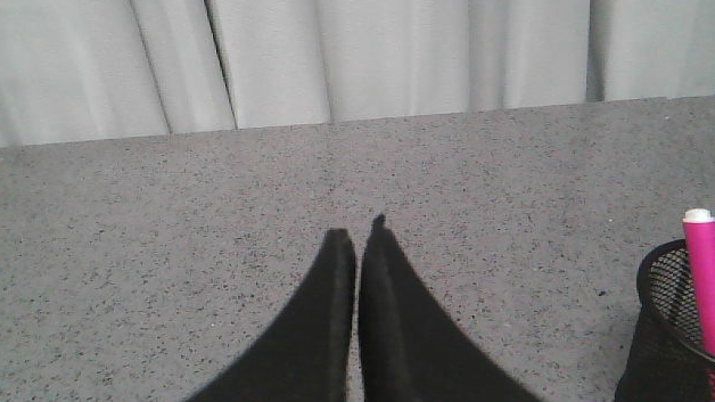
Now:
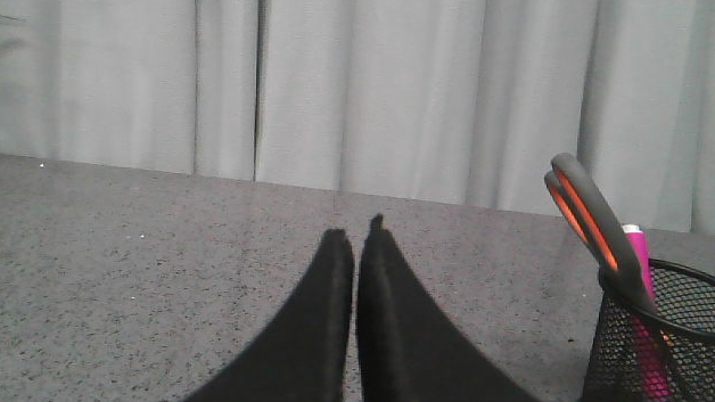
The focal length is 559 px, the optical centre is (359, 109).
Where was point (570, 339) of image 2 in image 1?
[601, 292]
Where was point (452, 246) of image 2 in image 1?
[461, 178]
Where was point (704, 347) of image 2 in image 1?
out of view
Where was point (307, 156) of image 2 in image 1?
[288, 93]
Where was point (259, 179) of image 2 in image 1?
[241, 125]
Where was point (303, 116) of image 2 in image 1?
[273, 52]
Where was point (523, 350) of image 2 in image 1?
[551, 320]
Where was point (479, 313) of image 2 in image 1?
[500, 275]
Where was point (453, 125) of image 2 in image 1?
[446, 31]
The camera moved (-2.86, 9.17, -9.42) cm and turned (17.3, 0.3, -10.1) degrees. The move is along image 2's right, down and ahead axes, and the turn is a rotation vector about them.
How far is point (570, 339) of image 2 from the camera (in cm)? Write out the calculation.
Match in image 1: (601, 292)
Lens distortion: small
Without the rotation = (601, 292) rotated by (-17.3, -0.3, 10.1) degrees = (582, 556)
Disparity in y = 556 - 339 = 217 px
Pixels from centre = 556 - 109 = 447 px
Depth = (focal length * move down - pixels from centre * move ahead) / disparity = (559 * 9.17 - 447 * (-9.42)) / 217 = (5126.03 - (-4210.74)) / 217 = 9336.77 / 217 = 43.0 cm
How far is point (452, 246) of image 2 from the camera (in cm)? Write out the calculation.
Match in image 1: (461, 178)
Lens distortion: small
Without the rotation = (461, 178) rotated by (-17.3, -0.3, 10.1) degrees = (437, 380)
Disparity in y = 380 - 246 = 134 px
Pixels from centre = 380 - 109 = 271 px
Depth = (focal length * move down - pixels from centre * move ahead) / disparity = (559 * 9.17 - 271 * (-9.42)) / 134 = (5126.03 - (-2552.82)) / 134 = 7678.85 / 134 = 57.3 cm
